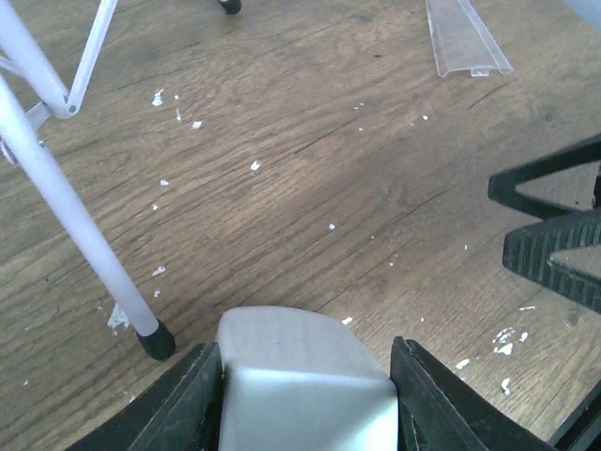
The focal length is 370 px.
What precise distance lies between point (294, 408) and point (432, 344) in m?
0.23

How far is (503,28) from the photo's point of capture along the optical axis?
42.8cm

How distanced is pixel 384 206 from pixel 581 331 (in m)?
0.19

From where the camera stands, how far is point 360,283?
0.970 ft

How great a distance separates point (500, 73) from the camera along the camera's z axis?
1.314 feet

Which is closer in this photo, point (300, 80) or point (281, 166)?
point (281, 166)

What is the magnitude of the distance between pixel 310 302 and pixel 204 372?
0.701 feet

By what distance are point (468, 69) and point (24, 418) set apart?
1.595 ft

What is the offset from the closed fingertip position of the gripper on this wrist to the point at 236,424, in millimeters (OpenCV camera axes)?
(-16, 9, -13)

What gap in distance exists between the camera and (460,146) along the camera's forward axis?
1.173ft

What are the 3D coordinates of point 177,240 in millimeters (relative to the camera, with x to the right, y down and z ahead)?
(-100, 9, 290)

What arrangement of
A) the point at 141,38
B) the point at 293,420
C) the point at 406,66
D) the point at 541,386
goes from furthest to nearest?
1. the point at 406,66
2. the point at 141,38
3. the point at 541,386
4. the point at 293,420

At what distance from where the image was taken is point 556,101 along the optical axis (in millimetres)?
395

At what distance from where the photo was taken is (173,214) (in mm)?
297

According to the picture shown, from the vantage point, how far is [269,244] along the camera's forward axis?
298 millimetres

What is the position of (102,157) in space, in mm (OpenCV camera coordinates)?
(-170, -60, 308)

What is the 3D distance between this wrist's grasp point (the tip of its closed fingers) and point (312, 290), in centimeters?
19.4

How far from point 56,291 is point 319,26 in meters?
0.35

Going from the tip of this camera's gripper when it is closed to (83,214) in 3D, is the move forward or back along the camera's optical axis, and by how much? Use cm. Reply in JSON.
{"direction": "forward", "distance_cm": 8.9}

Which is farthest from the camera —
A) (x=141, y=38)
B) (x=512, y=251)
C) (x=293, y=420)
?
(x=141, y=38)

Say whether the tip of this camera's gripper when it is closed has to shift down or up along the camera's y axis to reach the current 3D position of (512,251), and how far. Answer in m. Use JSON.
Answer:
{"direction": "up", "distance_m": 0.026}

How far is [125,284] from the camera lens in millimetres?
213

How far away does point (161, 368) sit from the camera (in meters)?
0.26

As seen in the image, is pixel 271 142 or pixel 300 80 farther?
pixel 300 80

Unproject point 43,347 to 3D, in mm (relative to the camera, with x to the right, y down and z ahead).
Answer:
(-180, 82, 251)

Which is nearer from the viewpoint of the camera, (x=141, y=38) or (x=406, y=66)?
(x=141, y=38)

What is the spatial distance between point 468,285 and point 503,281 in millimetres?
34
